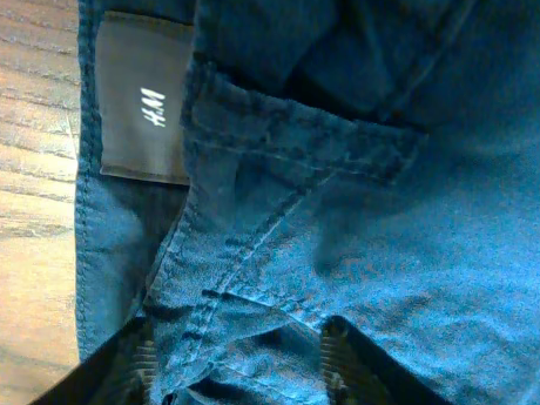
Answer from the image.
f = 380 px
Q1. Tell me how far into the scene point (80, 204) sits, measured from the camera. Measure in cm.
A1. About 11.1 centimetres from the camera.

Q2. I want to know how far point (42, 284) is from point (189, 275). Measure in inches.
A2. Around 2.5 inches.

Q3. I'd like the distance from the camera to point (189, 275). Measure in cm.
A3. 9.9 centimetres.

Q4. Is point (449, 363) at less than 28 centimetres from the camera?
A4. yes

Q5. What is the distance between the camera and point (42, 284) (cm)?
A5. I'd say 12.5 centimetres.

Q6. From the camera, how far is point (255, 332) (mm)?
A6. It's 119 millimetres away.

